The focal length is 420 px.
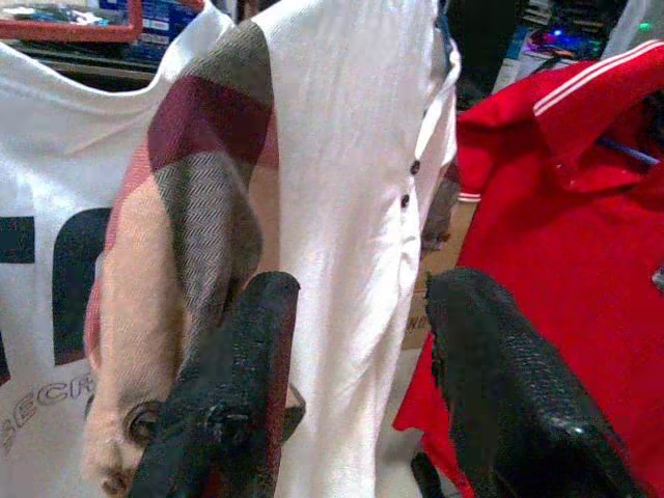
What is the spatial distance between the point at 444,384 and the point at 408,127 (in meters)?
0.212

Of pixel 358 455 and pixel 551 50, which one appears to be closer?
pixel 358 455

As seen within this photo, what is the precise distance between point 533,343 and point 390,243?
9.24 inches

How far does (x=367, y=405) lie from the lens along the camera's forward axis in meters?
0.364

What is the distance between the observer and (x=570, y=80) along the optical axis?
1.088 feet

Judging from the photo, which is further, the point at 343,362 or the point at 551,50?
the point at 551,50

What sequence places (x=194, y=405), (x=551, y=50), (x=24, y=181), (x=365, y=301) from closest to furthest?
(x=194, y=405) → (x=24, y=181) → (x=365, y=301) → (x=551, y=50)

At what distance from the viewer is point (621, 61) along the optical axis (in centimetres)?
31.7

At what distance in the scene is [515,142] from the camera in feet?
1.371

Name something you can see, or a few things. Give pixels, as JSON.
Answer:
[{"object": "plaid polo", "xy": [342, 229]}]

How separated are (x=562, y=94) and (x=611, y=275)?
0.559 ft

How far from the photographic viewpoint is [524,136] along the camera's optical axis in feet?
1.340

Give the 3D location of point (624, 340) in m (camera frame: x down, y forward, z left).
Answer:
(0.089, 0.380, -0.267)

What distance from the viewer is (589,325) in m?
0.401

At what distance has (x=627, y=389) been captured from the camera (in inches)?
15.17

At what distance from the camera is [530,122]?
1.306ft

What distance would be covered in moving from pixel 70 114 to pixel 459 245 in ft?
1.418

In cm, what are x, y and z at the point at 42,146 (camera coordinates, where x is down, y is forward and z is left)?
(-4.6, 19.6, 13.7)
